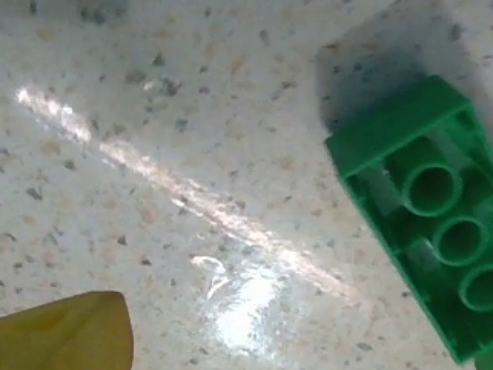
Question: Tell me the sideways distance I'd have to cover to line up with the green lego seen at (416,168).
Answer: 17 mm to the right

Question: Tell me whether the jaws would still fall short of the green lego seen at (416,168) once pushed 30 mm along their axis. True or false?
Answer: true

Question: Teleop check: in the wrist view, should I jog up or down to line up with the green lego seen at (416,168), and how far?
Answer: 3 mm up

